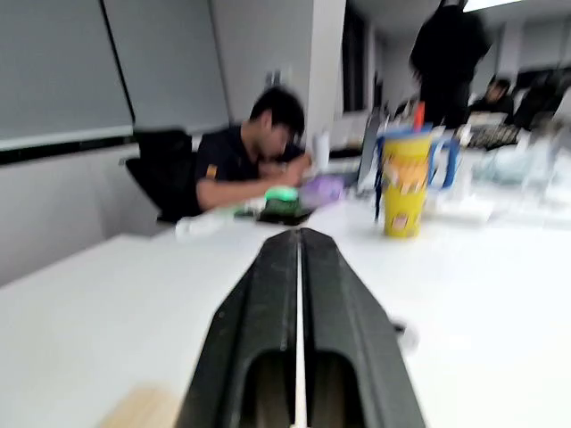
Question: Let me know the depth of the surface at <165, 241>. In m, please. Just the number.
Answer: 0.689

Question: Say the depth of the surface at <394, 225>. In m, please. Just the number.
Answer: 0.544

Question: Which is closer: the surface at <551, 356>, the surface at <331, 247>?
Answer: surface at <331, 247>

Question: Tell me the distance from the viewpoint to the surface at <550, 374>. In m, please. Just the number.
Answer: 0.245

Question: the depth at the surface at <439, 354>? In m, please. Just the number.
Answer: 0.282

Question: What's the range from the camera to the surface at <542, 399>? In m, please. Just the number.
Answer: 0.225

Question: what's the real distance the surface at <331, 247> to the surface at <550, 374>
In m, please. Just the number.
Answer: 0.311

